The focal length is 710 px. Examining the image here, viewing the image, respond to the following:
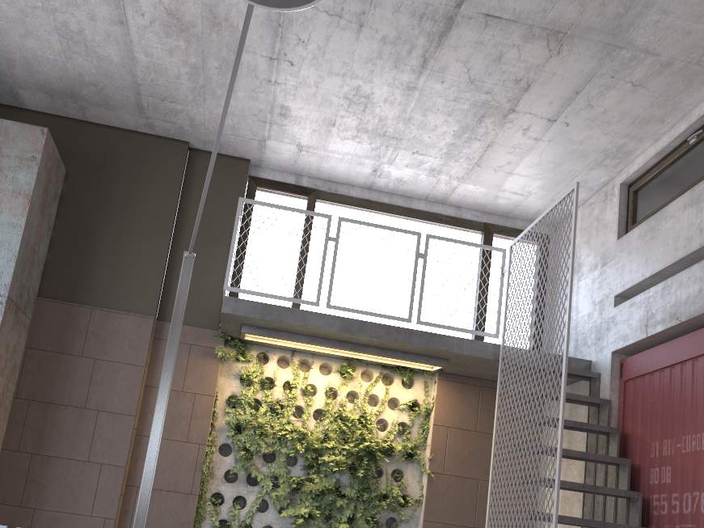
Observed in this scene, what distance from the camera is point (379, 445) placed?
284 inches

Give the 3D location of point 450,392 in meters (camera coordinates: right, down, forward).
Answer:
(1.06, 1.37, 7.50)

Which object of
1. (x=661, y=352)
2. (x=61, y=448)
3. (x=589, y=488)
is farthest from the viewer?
(x=61, y=448)

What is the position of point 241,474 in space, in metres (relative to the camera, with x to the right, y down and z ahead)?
(-1.11, 2.10, 6.88)

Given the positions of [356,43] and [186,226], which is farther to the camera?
[186,226]

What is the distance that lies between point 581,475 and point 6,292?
5.57 meters

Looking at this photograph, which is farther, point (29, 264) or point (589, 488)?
point (29, 264)

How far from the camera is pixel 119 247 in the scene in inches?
288

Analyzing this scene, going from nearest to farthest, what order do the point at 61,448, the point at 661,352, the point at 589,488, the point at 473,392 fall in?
the point at 589,488 < the point at 661,352 < the point at 61,448 < the point at 473,392

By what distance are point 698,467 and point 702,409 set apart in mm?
447

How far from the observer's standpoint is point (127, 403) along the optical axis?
6764 millimetres

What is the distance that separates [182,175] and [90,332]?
1.95m

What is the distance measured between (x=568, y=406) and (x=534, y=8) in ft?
12.6

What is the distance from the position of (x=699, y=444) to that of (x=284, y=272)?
4399 mm

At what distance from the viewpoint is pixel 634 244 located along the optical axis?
22.3 feet

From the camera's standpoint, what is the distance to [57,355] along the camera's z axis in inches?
268

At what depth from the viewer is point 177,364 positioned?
280 inches

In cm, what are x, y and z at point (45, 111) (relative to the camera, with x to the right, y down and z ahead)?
(-320, -157, 767)

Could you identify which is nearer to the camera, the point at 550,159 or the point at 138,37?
the point at 138,37

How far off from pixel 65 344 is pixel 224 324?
5.18 ft

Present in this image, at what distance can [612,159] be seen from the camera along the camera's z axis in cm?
722

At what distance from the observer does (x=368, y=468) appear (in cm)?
709

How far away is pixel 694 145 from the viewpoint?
6.40 meters
